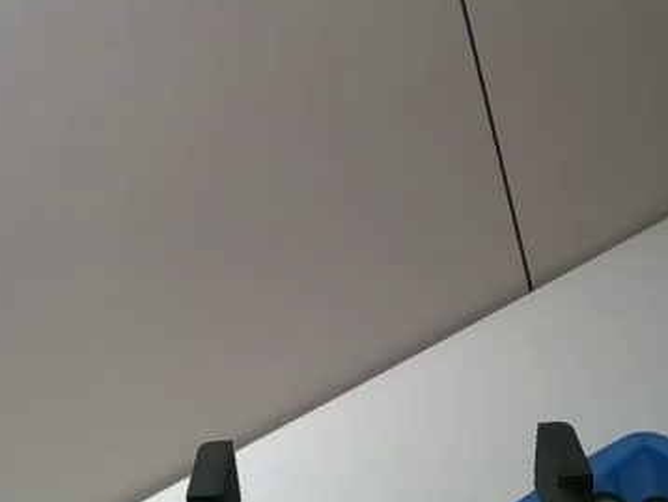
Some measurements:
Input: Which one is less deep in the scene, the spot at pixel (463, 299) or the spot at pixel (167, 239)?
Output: That would be the spot at pixel (167, 239).
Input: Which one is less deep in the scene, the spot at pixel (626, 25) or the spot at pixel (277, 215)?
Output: That would be the spot at pixel (277, 215).
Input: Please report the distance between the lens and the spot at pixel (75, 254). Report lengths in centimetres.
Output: I'd estimate 48.6 cm.
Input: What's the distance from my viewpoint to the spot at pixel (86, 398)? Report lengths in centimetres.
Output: The depth is 50.9 cm.
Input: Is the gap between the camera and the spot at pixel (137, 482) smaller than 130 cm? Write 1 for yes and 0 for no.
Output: 1
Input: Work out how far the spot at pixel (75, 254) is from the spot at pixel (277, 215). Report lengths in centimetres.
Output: The distance is about 14.2 cm.
